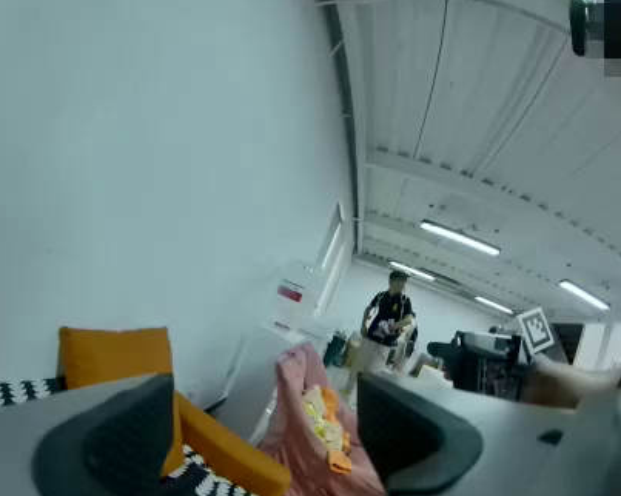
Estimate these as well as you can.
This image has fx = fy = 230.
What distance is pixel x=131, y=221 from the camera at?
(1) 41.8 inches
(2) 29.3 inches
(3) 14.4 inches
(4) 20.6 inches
4
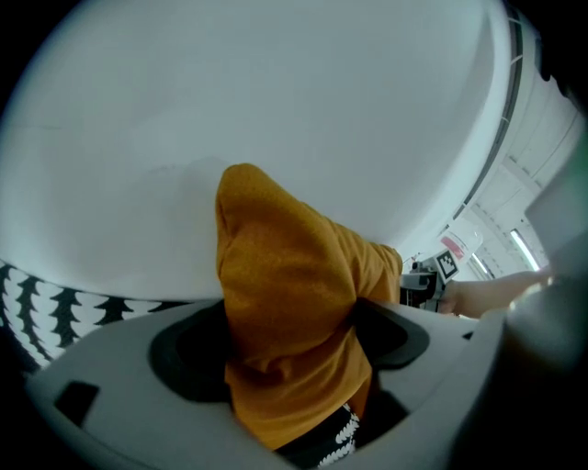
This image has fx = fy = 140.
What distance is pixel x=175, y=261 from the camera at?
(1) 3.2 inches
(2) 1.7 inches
1
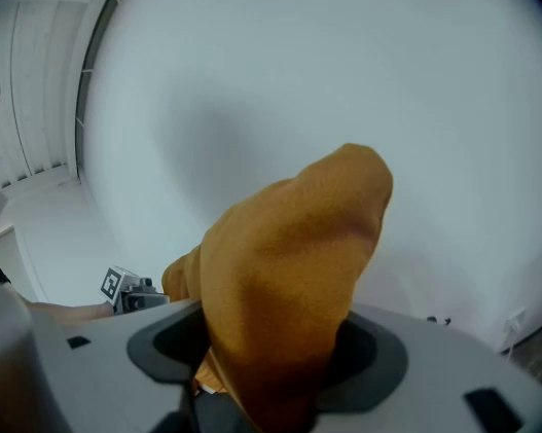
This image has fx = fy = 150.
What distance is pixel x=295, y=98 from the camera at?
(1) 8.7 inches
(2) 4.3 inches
1
